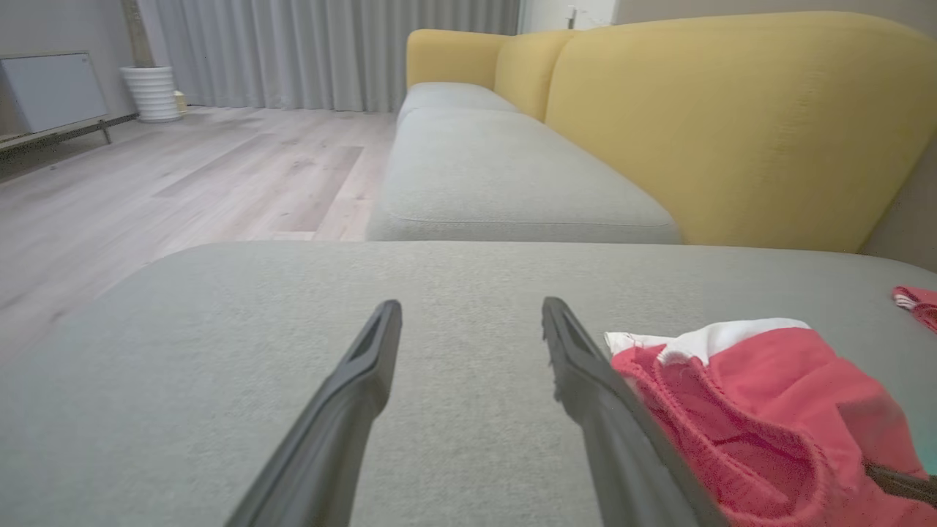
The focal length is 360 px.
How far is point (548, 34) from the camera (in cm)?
158.2
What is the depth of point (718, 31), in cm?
64.8
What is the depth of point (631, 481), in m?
0.061
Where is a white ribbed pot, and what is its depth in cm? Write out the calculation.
Position in the image: (151, 92)
Opposite edges: (132, 97), (175, 88)
Span in the image = √((175 - 132)² + (97 - 88)²) = 44 px
Real span ≈ 29.5 cm
Depth = focal length × real span / span in the image = 360 × 29.5 / 44 = 241.4 cm
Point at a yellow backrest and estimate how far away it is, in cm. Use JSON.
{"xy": [732, 125], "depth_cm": 58.2}
